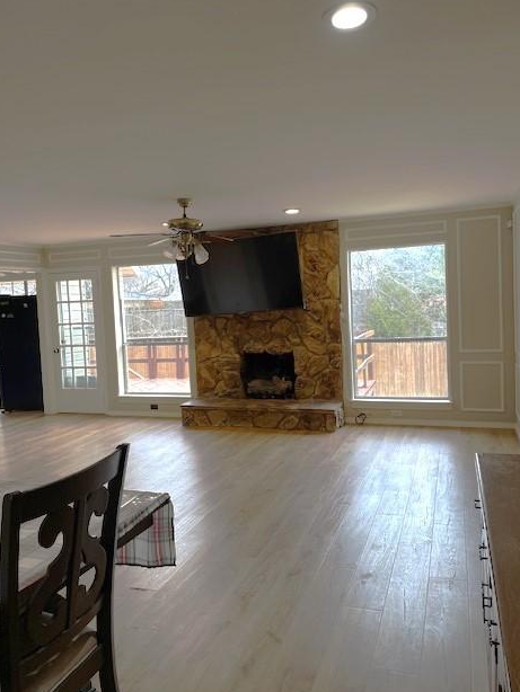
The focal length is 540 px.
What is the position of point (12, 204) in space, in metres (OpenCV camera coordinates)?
(-2.18, -1.25, 4.73)

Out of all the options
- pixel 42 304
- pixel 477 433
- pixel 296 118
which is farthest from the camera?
pixel 42 304

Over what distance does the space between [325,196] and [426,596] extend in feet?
11.5

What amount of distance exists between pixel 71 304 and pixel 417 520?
19.9ft

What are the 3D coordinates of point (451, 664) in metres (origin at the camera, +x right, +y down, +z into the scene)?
(0.78, 1.29, 2.18)

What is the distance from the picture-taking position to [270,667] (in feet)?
7.27

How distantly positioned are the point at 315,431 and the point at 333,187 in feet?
9.40

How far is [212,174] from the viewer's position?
13.1 ft

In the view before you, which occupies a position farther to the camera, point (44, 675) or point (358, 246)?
point (358, 246)

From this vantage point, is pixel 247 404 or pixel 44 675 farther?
pixel 247 404

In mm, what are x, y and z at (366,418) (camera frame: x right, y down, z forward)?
(1298, 890, 6572)

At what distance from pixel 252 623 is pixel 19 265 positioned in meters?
6.45

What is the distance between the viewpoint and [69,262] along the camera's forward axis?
7.83m

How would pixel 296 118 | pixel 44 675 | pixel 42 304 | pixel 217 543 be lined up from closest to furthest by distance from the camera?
pixel 44 675, pixel 296 118, pixel 217 543, pixel 42 304

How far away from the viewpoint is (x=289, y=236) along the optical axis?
21.1 feet

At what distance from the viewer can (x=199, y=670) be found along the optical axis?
7.29 ft

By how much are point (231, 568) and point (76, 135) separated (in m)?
2.61

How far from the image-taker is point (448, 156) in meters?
3.73

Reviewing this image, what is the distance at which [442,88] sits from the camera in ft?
8.36

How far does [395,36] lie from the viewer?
2026mm

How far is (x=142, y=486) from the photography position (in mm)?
4535

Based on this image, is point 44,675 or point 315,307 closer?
point 44,675

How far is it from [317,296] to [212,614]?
4561 millimetres
